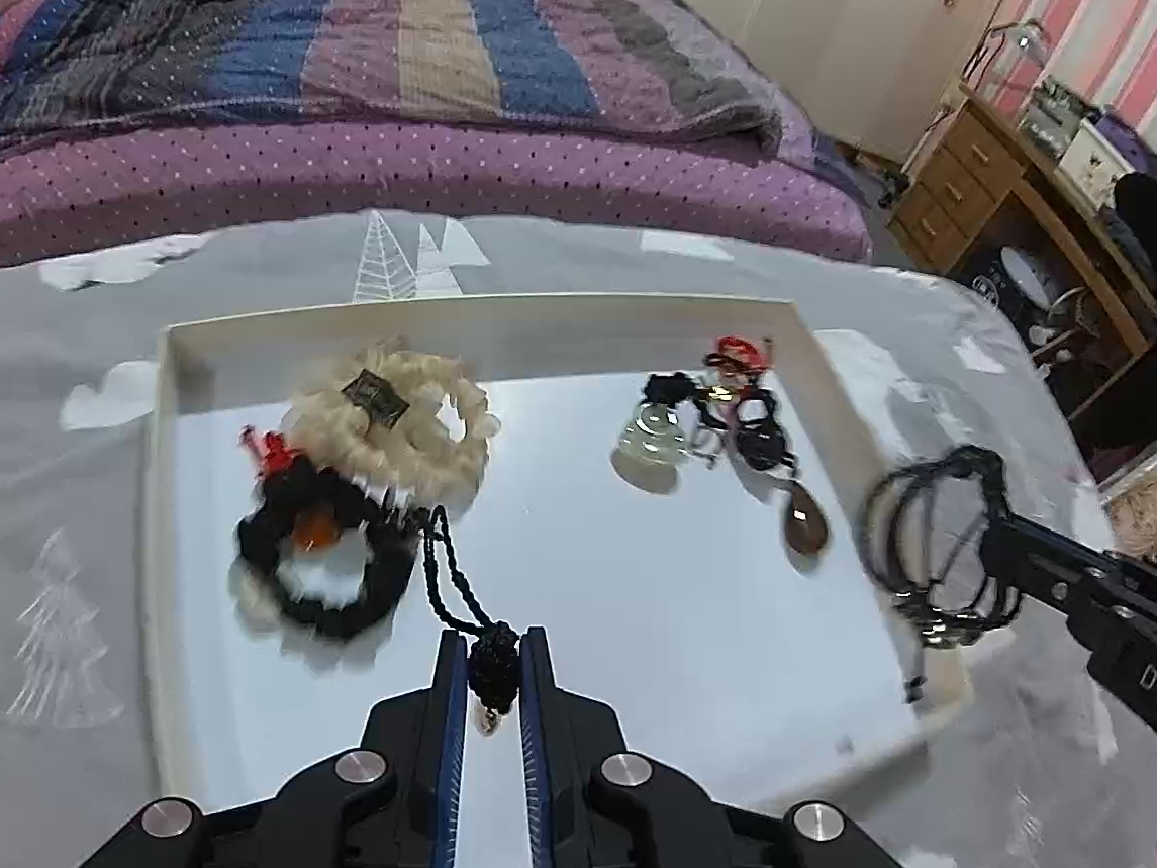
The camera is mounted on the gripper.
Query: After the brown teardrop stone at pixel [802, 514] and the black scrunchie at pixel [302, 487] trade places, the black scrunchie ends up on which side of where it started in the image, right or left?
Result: right
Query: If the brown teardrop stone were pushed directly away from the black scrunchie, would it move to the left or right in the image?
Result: right
